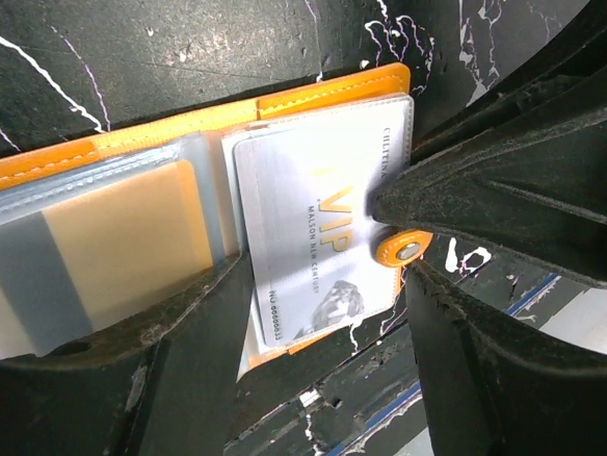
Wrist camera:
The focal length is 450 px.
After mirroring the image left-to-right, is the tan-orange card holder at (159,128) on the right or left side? right
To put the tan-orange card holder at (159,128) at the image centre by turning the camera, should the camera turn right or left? left
